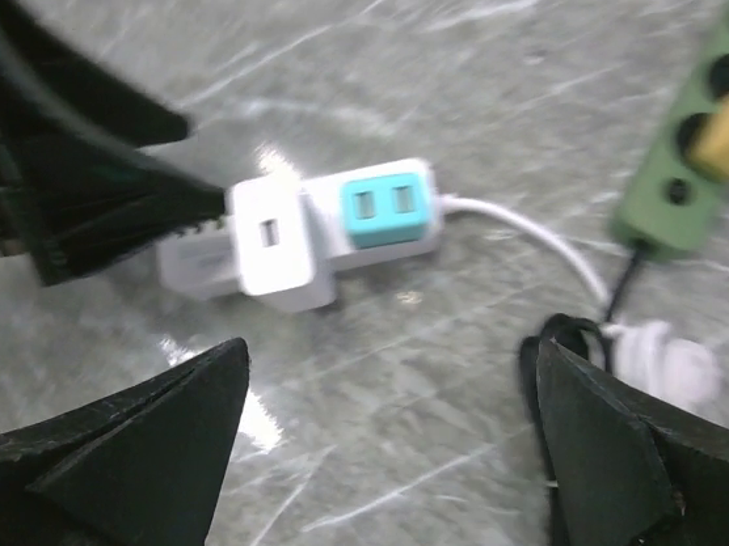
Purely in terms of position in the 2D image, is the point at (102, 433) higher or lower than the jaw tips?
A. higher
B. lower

B. lower

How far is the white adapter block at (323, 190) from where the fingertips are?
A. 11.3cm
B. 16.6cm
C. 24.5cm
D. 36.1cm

B. 16.6cm

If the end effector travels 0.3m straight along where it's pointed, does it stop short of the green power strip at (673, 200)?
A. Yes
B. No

B. No

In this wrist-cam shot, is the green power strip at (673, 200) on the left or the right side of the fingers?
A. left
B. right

B. right

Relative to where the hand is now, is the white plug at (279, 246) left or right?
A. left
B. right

A. left

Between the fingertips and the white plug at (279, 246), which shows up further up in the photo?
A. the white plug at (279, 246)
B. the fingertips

A. the white plug at (279, 246)

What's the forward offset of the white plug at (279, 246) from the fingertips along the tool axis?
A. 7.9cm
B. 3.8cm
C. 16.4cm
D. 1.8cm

A. 7.9cm

